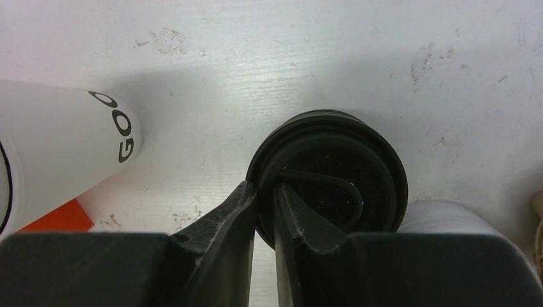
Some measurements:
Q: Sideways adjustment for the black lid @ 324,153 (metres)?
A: Right by 0.032 m.
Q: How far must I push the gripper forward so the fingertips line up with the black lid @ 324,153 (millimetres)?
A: 12 mm.
